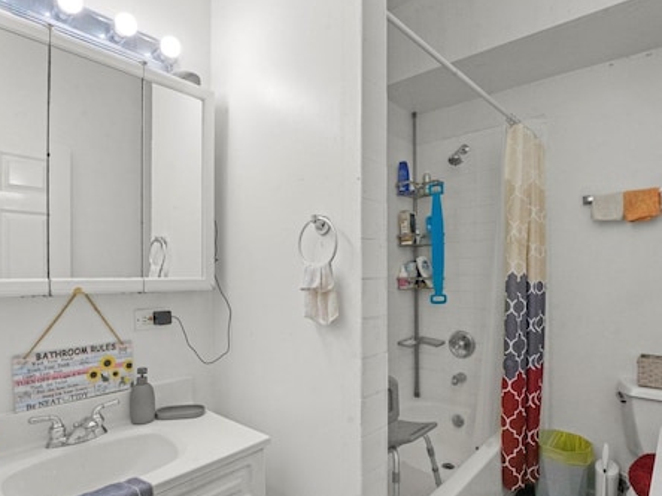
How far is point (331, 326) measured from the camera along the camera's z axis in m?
1.24

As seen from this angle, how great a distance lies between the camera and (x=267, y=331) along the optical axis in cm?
145

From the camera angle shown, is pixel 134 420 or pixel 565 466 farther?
pixel 565 466

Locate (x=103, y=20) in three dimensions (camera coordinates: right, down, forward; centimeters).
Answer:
(-74, -74, 142)

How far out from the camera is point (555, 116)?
2303 mm

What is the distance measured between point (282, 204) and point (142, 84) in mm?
636

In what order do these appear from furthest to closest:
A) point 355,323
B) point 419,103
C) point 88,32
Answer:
point 419,103, point 88,32, point 355,323

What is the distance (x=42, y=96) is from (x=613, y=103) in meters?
2.47

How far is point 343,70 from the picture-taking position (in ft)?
4.11

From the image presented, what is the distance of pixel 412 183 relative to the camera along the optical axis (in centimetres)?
262

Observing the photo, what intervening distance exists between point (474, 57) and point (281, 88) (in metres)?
1.24

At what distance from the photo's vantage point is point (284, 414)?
4.51 ft

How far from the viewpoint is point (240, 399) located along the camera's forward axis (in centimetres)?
153

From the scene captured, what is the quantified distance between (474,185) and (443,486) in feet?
5.54

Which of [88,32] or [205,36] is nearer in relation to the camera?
[88,32]

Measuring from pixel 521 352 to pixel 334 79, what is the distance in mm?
1613

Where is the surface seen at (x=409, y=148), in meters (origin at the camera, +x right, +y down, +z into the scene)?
(0.52, -0.66, 2.78)

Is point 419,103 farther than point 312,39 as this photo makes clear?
Yes

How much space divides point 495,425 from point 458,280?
86 centimetres

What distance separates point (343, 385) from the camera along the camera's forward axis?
1.20 meters

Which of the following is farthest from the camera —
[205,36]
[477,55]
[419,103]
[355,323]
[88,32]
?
[419,103]

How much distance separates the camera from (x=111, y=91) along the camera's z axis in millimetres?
1398

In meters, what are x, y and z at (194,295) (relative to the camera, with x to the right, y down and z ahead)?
(-0.54, 0.19, 1.62)
